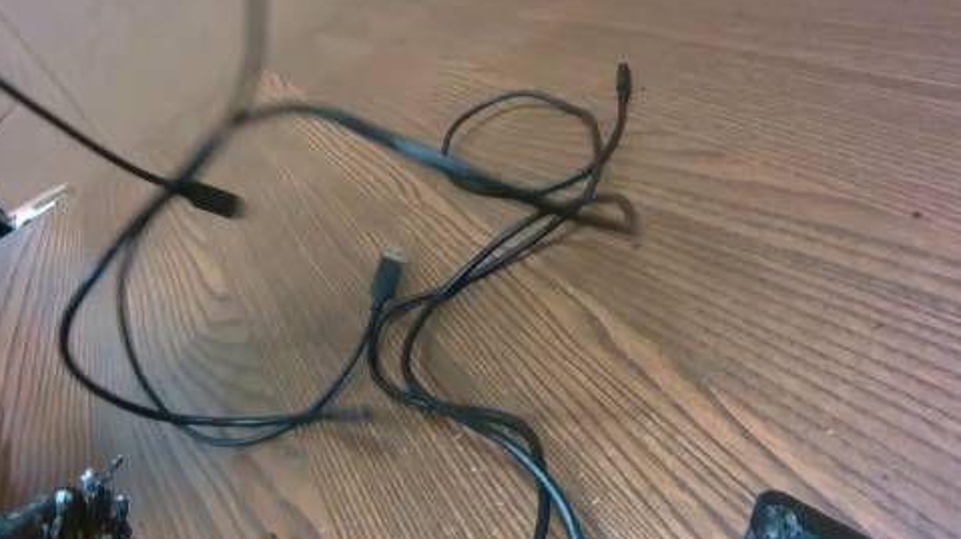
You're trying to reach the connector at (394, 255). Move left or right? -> left
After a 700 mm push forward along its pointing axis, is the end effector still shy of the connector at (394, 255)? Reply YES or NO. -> NO
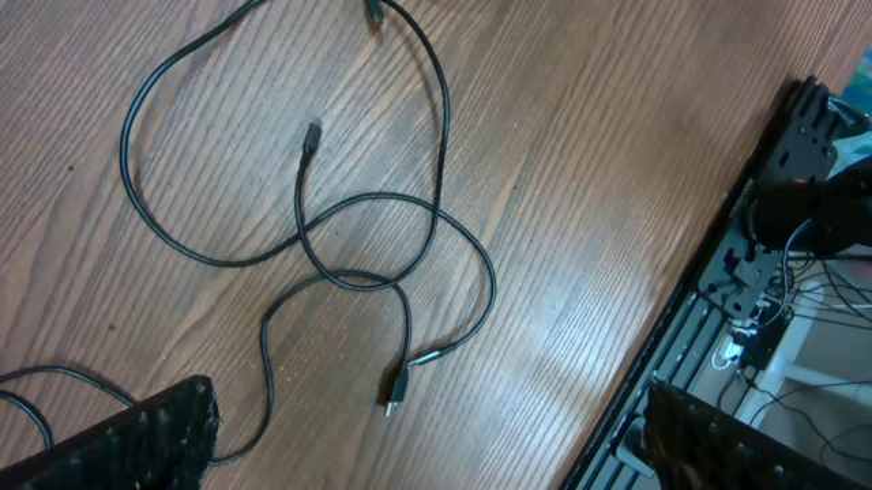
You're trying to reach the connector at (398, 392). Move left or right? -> left
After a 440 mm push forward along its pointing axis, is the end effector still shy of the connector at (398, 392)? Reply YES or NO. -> NO
